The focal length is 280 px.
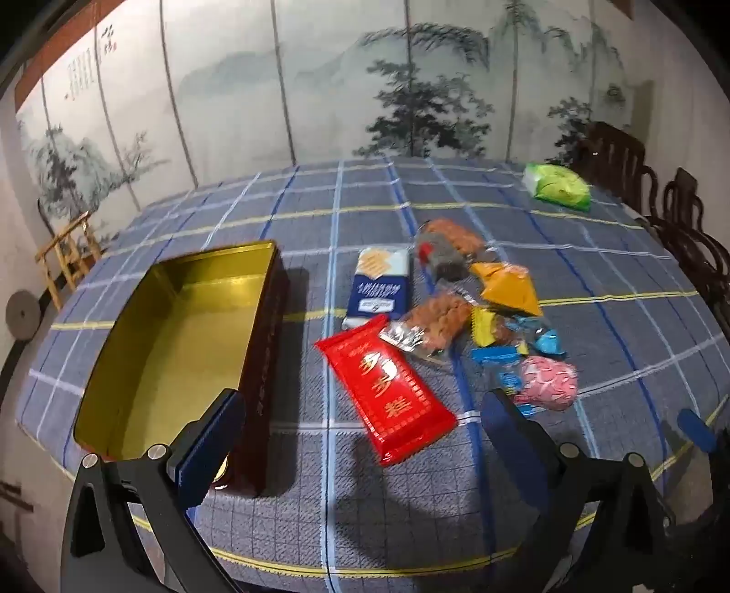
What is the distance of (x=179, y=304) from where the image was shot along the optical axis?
1.042ft

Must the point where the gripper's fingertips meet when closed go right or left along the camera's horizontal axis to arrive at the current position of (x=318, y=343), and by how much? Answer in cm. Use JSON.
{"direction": "left", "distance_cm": 3.8}

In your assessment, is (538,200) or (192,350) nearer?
(192,350)

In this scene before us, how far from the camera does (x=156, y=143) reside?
870 millimetres

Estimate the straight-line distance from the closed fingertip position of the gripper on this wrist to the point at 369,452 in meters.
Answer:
0.080

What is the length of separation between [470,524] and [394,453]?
73 mm

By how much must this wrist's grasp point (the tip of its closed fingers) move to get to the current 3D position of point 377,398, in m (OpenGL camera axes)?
(0.010, -0.026, -0.058)

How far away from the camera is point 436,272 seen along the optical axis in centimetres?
27.2

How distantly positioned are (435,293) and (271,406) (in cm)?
18.8

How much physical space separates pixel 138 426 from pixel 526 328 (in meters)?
0.376

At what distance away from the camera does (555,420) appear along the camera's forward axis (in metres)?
0.170

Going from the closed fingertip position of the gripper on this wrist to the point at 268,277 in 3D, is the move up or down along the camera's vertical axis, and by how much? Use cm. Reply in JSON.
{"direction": "up", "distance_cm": 6.5}

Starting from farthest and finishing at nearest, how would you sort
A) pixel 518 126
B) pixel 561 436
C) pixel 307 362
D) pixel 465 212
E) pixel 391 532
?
pixel 518 126 > pixel 465 212 > pixel 307 362 > pixel 561 436 > pixel 391 532

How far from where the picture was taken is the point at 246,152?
0.992m

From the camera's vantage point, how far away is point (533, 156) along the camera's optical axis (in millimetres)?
1050

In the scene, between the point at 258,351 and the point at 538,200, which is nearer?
the point at 258,351

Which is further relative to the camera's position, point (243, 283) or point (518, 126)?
point (518, 126)

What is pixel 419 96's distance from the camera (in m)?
0.856

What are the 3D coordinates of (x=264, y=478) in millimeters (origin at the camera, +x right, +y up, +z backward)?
(-69, -118, -163)

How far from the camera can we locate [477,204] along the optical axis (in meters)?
0.437

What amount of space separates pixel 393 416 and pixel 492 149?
51.31 inches

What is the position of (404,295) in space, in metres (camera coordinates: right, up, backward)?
(0.039, 0.014, -0.265)

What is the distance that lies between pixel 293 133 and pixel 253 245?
0.954 metres

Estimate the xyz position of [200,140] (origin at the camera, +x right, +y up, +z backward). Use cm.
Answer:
(-71.1, 74.2, -91.3)

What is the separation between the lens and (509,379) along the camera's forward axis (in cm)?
18.2

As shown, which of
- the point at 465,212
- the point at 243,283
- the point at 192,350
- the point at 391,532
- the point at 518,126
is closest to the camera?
the point at 391,532

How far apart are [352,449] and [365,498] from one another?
1.46 inches
